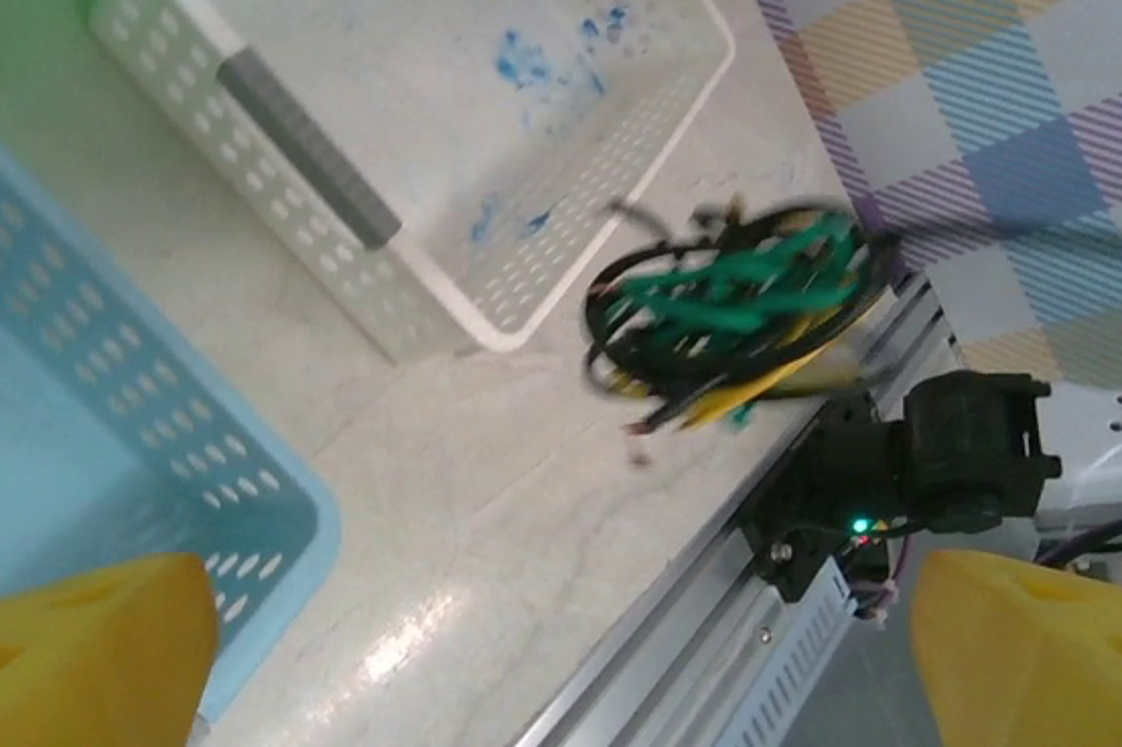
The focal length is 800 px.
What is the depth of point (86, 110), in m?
0.305
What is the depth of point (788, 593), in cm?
49.5
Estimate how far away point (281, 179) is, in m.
0.306
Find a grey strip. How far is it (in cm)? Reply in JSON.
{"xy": [248, 78], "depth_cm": 26.3}
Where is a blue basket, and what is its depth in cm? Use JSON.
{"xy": [82, 443], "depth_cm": 27.2}
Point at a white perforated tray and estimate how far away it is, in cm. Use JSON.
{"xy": [374, 7], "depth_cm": 41.3}
